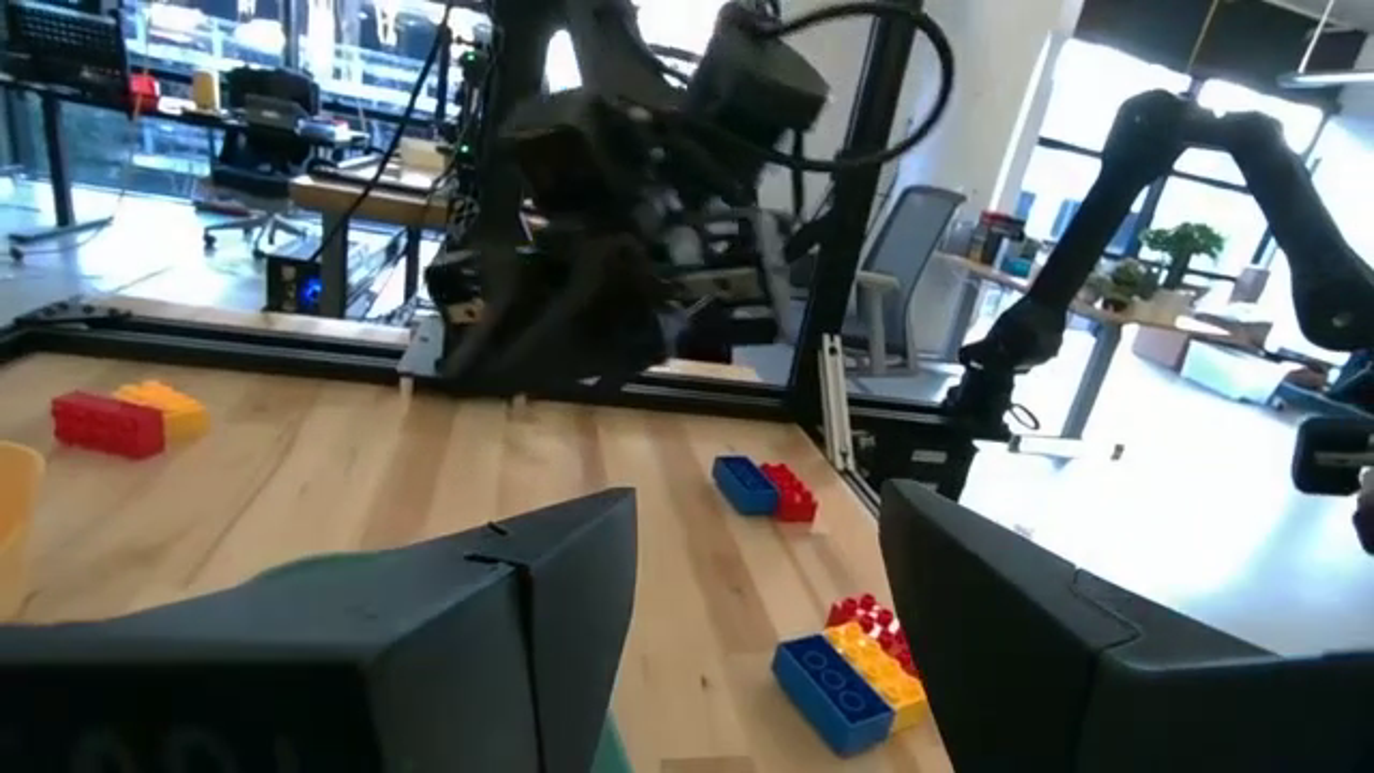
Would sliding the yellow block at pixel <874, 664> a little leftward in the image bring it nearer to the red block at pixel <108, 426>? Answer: yes
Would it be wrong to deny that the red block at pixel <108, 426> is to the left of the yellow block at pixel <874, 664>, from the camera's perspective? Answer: yes
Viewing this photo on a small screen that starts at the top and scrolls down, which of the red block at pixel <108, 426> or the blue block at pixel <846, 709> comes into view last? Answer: the blue block
